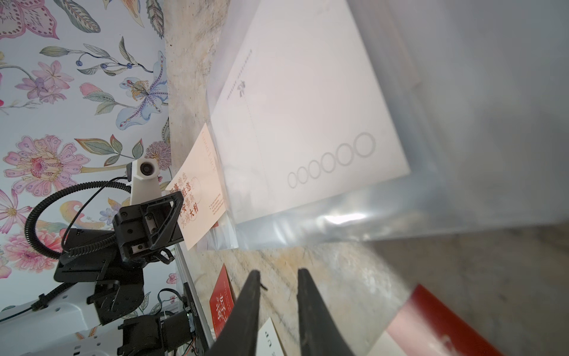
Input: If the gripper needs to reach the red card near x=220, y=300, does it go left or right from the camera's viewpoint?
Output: Left
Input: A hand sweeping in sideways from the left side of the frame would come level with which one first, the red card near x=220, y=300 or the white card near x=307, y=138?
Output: The red card
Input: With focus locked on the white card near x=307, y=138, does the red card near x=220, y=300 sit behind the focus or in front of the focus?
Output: Behind the focus
